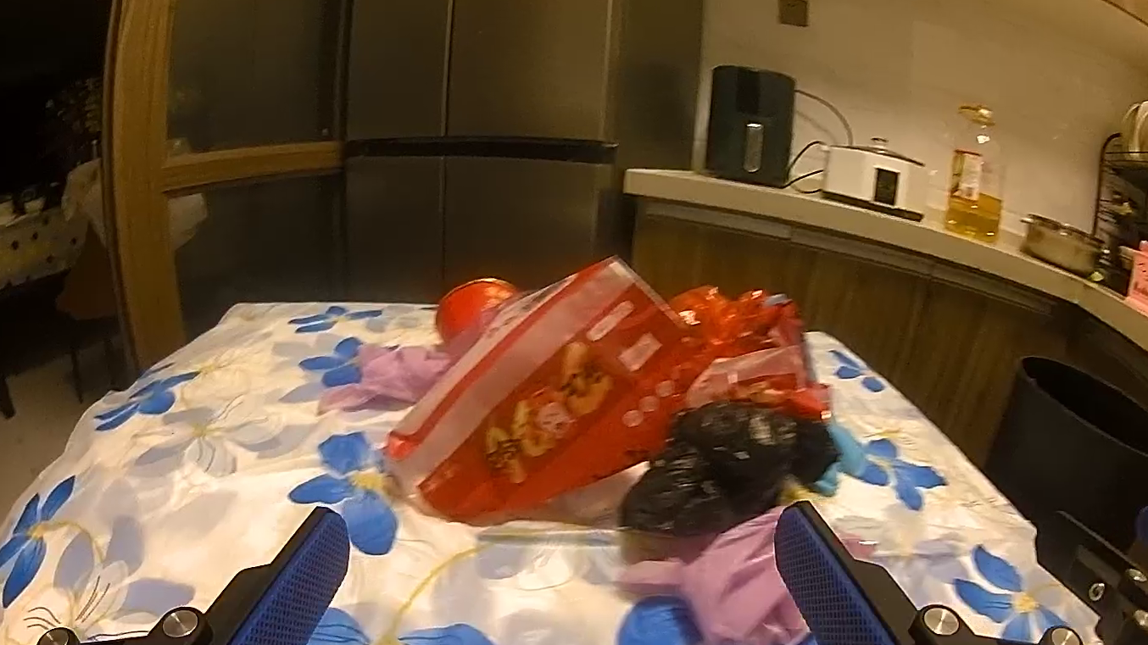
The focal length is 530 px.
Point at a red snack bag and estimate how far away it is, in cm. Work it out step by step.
Location: (569, 390)
Endpoints: (445, 514), (659, 297)
Size in pixels = sqrt((659 - 445)^2 + (514 - 297)^2) = 305 px
Real size ≈ 14.9 cm
Depth = focal length * real size / size in pixels = 530 * 14.9 / 305 = 25.9 cm
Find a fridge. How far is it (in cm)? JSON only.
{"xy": [526, 7], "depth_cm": 82.4}
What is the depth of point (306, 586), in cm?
8.6
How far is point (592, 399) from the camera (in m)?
0.243
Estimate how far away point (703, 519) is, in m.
0.222
